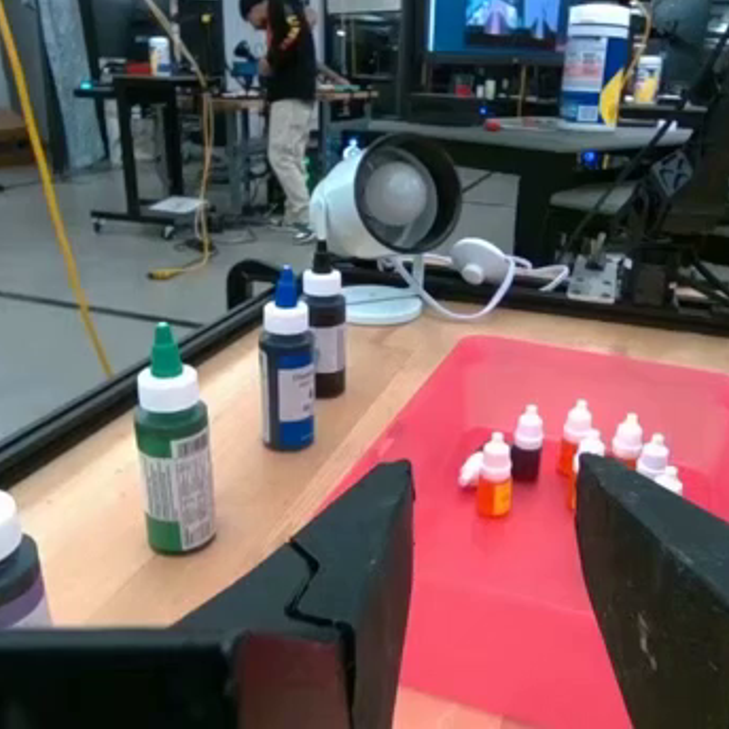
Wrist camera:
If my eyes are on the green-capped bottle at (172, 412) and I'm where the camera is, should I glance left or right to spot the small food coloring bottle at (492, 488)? Right.
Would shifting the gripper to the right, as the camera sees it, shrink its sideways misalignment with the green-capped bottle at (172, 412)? No.
